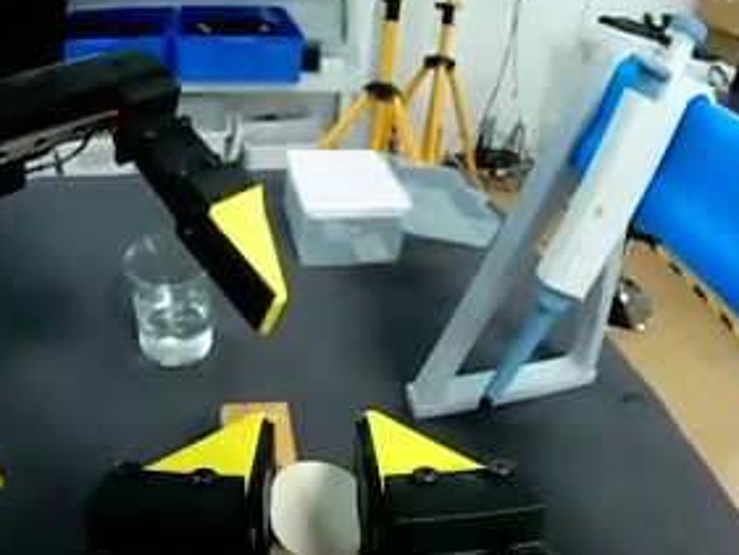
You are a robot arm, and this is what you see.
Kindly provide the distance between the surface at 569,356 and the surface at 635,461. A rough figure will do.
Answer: 4 inches
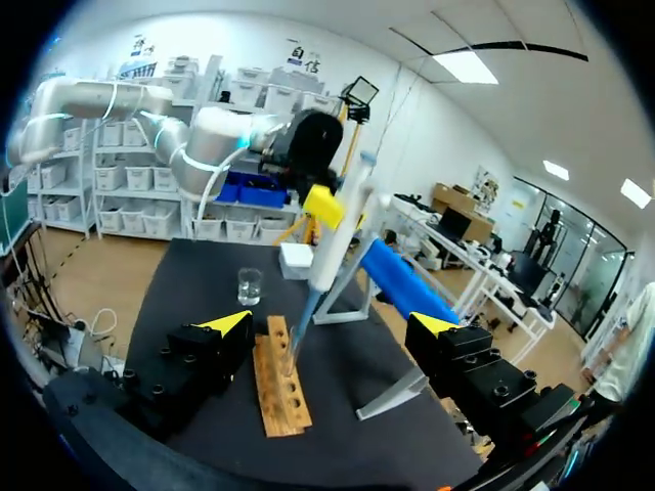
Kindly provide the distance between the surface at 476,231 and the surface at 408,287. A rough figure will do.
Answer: 129 inches
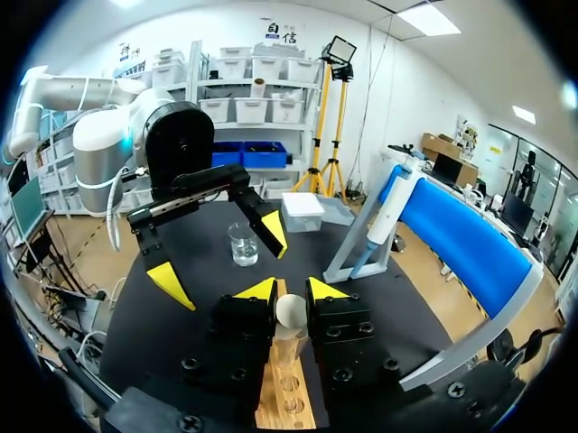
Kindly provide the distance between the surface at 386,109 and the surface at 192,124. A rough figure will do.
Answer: 113 inches
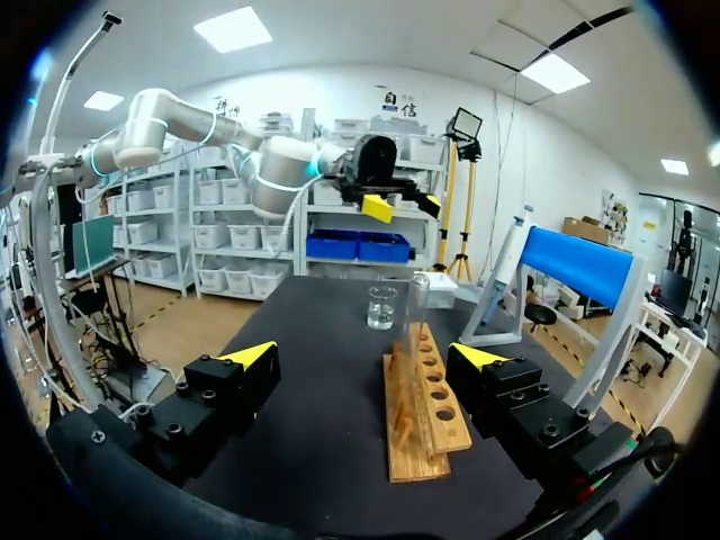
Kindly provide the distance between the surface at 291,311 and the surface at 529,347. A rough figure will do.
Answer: 23 inches
